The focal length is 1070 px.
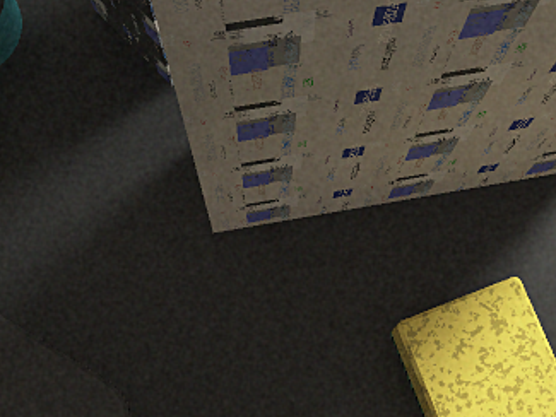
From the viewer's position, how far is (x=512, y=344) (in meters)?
0.524

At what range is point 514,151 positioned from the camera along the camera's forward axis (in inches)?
20.16

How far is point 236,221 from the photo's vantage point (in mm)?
554

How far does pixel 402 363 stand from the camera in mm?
552

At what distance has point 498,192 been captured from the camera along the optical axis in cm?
57.8

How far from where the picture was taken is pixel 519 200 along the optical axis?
1.893 ft
